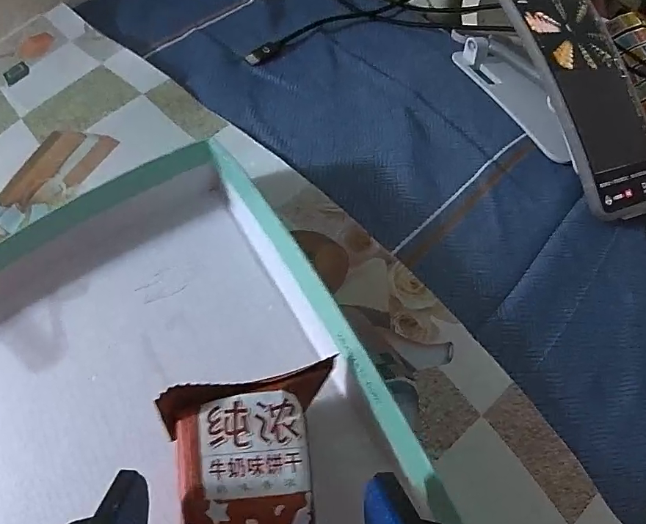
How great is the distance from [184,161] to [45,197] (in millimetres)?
85

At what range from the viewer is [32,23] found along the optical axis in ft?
0.953

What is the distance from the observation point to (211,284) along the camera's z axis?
178mm

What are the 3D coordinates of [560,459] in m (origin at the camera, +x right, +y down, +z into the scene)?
(0.096, 0.070, 0.147)

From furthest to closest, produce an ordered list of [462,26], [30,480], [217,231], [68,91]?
[462,26] → [68,91] → [217,231] → [30,480]

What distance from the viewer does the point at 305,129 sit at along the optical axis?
0.229 meters

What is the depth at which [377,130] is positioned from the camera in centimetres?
23.1

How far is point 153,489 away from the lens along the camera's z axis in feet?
0.440

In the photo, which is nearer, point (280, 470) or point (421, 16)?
point (280, 470)

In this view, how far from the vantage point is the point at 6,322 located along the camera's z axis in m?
0.165

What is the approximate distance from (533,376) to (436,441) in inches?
2.00

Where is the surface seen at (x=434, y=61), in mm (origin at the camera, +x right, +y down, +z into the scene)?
(76, -135, 273)

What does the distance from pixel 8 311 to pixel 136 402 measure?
8.2 cm

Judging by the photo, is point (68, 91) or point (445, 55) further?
point (445, 55)

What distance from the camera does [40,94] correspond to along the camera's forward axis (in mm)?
253

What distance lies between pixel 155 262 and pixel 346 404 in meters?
0.099

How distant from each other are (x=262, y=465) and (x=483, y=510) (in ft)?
0.299

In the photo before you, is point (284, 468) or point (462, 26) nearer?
point (284, 468)

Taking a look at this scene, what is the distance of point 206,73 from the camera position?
257mm

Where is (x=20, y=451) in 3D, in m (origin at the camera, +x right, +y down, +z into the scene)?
(-0.118, 0.070, 0.136)

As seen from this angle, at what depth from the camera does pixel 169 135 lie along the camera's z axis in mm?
227

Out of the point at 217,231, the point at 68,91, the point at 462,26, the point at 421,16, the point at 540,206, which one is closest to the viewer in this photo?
the point at 217,231

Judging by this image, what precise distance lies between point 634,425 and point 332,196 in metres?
0.171
